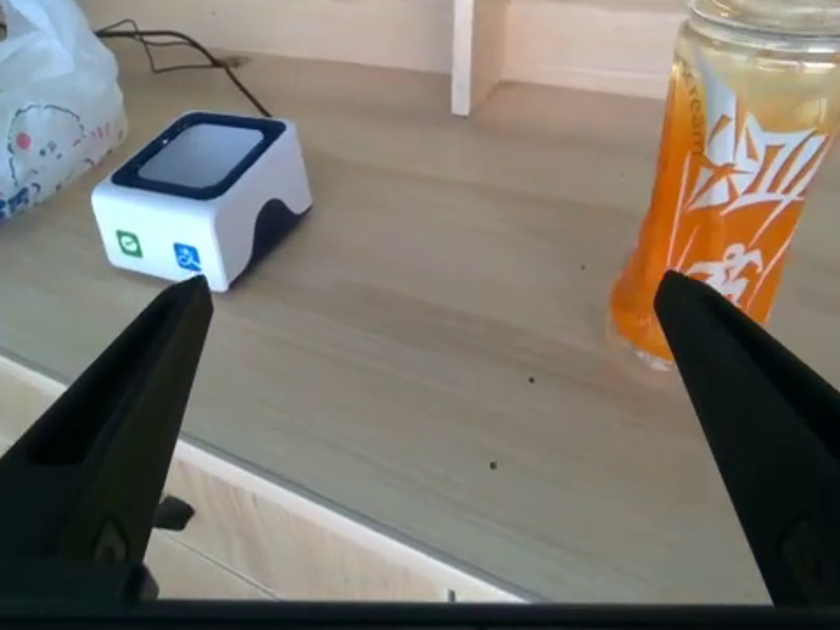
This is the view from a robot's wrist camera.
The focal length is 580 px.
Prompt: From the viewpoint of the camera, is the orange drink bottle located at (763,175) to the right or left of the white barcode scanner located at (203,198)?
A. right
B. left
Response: A

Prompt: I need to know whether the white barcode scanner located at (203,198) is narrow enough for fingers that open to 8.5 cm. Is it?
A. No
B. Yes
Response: A

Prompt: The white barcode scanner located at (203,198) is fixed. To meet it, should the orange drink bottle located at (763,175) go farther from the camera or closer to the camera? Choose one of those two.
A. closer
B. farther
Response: B

